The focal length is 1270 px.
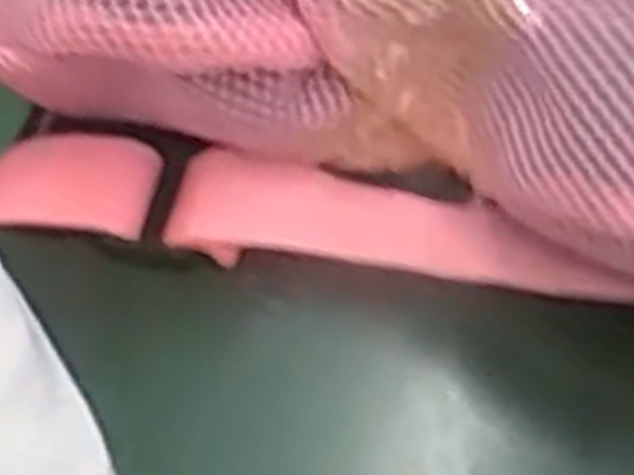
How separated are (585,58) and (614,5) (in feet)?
0.044

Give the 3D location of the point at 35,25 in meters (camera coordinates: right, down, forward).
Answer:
(-0.068, -0.051, 0.301)

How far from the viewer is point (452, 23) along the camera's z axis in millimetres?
301

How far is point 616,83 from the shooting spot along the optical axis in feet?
0.927

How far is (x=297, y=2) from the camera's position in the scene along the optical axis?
297 mm

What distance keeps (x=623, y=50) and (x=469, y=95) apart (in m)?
0.045

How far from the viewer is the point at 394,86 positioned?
316 mm

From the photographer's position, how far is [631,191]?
0.281 meters

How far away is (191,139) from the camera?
34.4 cm

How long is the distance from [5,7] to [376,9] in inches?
3.63

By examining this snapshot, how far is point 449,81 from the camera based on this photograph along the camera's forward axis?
312 mm

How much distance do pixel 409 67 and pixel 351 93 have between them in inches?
0.62

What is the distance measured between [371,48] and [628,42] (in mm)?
64

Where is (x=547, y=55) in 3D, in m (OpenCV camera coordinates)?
(0.053, -0.042, 0.293)

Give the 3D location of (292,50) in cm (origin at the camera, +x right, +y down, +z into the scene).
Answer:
(-0.6, -4.5, 29.9)

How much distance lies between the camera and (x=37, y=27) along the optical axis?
0.300 metres

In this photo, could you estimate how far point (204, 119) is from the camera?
32.8cm

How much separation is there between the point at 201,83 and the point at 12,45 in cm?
5.3
